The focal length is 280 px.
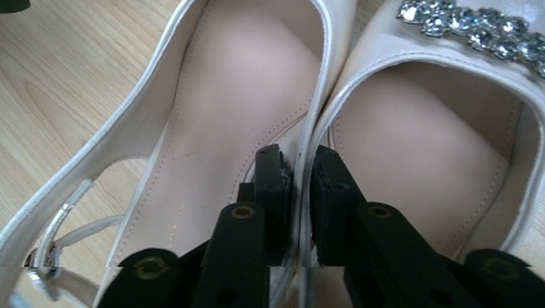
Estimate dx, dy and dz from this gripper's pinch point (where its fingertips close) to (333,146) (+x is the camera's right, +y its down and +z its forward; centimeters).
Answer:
(1.8, -0.9, 0.8)

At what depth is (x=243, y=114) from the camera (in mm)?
140

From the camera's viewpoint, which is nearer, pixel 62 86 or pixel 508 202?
pixel 508 202

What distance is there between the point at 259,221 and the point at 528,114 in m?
0.094

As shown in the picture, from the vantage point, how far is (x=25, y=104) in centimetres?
18.4

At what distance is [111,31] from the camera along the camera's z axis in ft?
0.536

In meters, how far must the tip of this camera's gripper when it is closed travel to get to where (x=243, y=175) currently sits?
0.039

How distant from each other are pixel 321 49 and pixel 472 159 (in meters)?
0.082

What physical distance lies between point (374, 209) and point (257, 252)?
0.107 ft

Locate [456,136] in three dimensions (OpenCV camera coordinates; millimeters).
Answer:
(73, -7, 109)

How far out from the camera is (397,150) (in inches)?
4.40

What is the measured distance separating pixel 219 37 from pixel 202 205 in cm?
8.9

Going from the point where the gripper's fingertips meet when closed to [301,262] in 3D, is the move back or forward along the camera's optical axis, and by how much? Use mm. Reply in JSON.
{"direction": "back", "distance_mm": 26}

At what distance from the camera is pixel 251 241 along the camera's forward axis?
6.1 cm

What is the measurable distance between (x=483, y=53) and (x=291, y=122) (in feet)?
0.241

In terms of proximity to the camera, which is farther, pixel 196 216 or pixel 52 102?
pixel 52 102

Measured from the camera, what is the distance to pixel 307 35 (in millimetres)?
132

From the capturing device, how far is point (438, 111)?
10.6 cm

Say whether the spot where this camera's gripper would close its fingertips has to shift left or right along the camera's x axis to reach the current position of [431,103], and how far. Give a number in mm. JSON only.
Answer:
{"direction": "right", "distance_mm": 53}

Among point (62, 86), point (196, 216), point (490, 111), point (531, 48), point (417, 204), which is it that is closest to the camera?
point (531, 48)

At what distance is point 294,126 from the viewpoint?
125mm

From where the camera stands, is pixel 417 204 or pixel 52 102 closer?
pixel 417 204

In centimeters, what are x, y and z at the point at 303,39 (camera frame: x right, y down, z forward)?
(1.5, -5.5, 13.3)

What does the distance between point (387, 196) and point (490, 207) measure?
3.4 centimetres

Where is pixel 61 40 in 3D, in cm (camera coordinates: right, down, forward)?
(-13.2, -7.1, 17.3)

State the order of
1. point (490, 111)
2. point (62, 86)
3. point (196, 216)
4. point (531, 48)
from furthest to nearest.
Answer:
point (62, 86)
point (196, 216)
point (490, 111)
point (531, 48)

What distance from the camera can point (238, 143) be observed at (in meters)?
0.143
